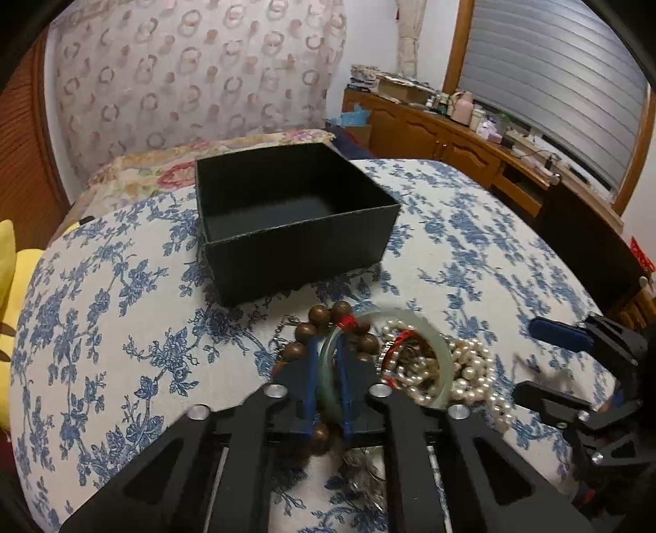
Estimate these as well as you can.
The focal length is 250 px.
**In three-dimensional space, how far apart are point <171, 126> and point <420, 171> in inches?**
About 75.0 inches.

**What depth would a depth sensor at the camera report for point <321, 479> in inches?**
About 3.8 inches.

**How far off is point <455, 328> from whoever took this picture in inches?**
About 6.6 inches.

**Which one is more in the foreground, point <410, 155> or point <215, 426>?**
Point <215, 426>.

